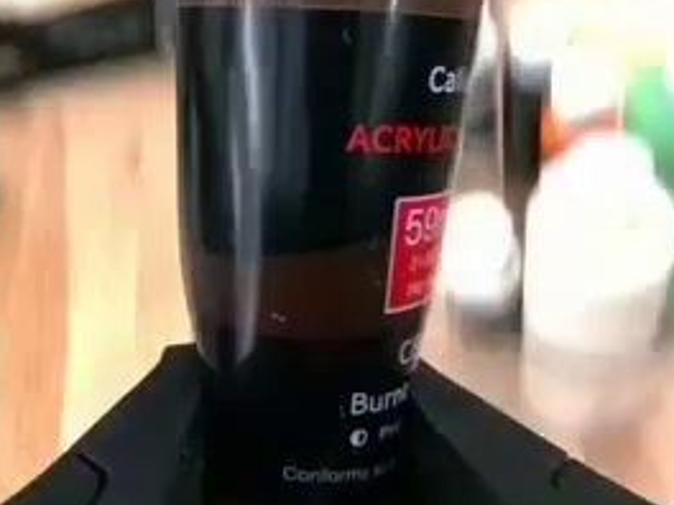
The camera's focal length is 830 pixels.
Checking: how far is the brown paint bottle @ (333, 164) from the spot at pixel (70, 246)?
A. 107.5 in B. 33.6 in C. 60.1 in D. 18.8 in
D
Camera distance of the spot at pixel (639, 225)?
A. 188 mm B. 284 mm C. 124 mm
B
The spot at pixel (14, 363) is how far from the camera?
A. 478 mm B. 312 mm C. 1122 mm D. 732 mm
A
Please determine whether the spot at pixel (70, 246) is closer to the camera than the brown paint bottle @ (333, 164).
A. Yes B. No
B
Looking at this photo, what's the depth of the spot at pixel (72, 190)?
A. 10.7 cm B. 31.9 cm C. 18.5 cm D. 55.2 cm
D
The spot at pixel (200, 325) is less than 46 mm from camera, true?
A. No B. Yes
A
